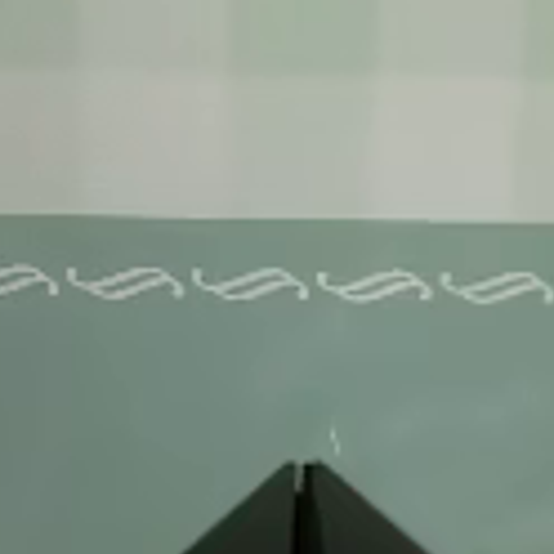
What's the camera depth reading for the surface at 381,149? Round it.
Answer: It's roughly 11 inches from the lens.
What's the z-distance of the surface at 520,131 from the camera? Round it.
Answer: Roughly 11 inches.
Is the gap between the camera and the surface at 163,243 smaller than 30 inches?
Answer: yep
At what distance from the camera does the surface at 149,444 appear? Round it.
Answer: I'd say 12 inches.
